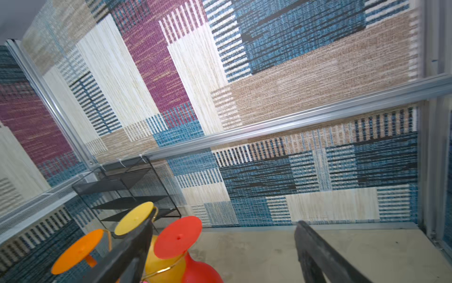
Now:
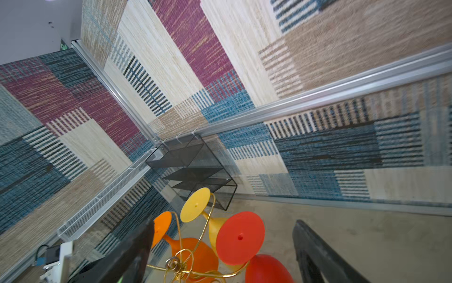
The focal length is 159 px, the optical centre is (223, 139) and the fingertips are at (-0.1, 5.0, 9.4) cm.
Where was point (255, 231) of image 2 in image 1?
[193, 231]
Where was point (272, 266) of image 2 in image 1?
[206, 271]
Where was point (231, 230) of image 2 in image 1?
[171, 232]
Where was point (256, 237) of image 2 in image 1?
[194, 235]
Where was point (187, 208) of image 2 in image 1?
[125, 222]
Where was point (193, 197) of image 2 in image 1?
[133, 213]
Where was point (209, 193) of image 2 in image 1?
[151, 206]
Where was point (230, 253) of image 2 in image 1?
[167, 250]
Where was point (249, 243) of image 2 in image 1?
[186, 240]
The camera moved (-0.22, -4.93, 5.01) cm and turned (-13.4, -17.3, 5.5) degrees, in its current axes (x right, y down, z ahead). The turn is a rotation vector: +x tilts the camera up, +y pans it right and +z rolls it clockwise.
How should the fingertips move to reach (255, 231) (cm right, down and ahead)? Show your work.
In image 1: (193, 231)
Lens distortion: small
Without the rotation = (193, 231) rotated by (13.4, 17.3, -5.5) degrees = (249, 186)
Disparity in y = 186 − 231 = -45 px
Pixels from centre = 186 − 139 = 47 px
Depth = (focal length × move down − pixels from centre × move ahead) / disparity = (159 × (-4.93) − 47 × 5.01) / (-45) = (-783.87 − 235.47) / (-45) = -1019.34 / (-45) = 22.7 cm
Right of the camera ≈ 4.5 cm
Down from the camera ≈ 12.3 cm
From the fingertips = (right, down, depth) − fingertips = (4.5, 12.3, 22.7) − (-0.1, 5.0, 9.4) = (4.6, 7.3, 13.3) cm
Is that point where the fingertips would close? no
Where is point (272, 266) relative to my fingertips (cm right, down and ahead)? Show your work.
In image 1: (206, 271)
Lens distortion: small
Without the rotation = (206, 271) rotated by (13.4, 17.3, -5.5) degrees = (263, 218)
Disparity in y = 218 − 266 = -48 px
Pixels from centre = 218 − 139 = 79 px
Depth = (focal length × move down − pixels from centre × move ahead) / disparity = (159 × (-4.93) − 79 × 5.01) / (-48) = (-783.87 − 395.79) / (-48) = -1179.66 / (-48) = 24.6 cm
Right of the camera ≈ 7.6 cm
Down from the camera ≈ 18.4 cm
From the fingertips = (right, down, depth) − fingertips = (7.6, 18.4, 24.6) − (-0.1, 5.0, 9.4) = (7.7, 13.4, 15.2) cm
Is that point where the fingertips would close? no
